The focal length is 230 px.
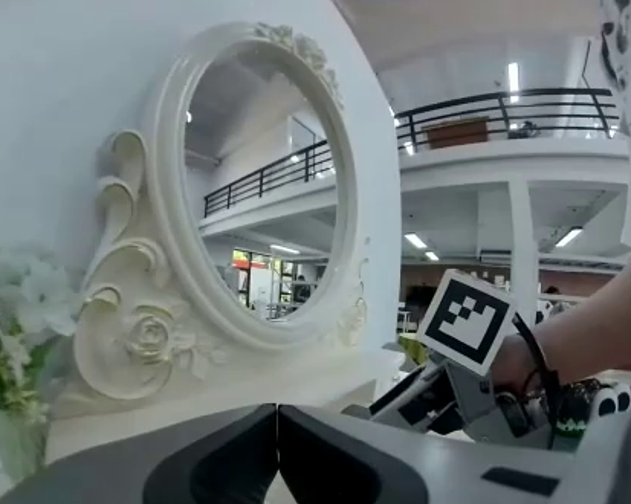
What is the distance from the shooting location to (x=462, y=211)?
11.829 feet

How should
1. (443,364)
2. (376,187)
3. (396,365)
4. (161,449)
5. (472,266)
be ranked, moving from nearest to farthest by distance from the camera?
(161,449) < (443,364) < (396,365) < (376,187) < (472,266)

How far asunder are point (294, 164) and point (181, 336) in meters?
4.35

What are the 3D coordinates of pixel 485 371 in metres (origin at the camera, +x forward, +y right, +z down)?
(0.146, 0.133, 0.084)

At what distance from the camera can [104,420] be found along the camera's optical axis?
142mm

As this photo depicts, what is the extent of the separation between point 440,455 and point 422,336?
5.38 inches

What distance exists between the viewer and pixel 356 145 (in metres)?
0.67

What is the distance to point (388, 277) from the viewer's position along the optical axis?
3.118ft

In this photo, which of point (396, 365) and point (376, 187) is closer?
point (396, 365)

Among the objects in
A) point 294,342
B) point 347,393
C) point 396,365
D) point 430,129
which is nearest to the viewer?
point 347,393

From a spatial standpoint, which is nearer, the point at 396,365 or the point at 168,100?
the point at 168,100

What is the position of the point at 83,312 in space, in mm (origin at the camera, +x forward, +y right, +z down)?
(153, -225, 50)

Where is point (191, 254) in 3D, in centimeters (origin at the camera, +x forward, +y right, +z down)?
(25.4, -14.7, -0.1)

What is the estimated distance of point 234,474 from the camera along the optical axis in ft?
0.18

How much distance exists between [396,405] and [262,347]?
0.22 meters

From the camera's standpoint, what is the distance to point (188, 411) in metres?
0.21

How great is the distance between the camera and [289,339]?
387 millimetres

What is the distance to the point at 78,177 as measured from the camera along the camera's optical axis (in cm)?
18.8

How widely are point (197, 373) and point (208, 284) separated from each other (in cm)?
12.4

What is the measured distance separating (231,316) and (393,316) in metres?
0.92

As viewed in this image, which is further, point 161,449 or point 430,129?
point 430,129

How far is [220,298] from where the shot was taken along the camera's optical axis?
0.926ft

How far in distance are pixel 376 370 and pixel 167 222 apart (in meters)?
0.48
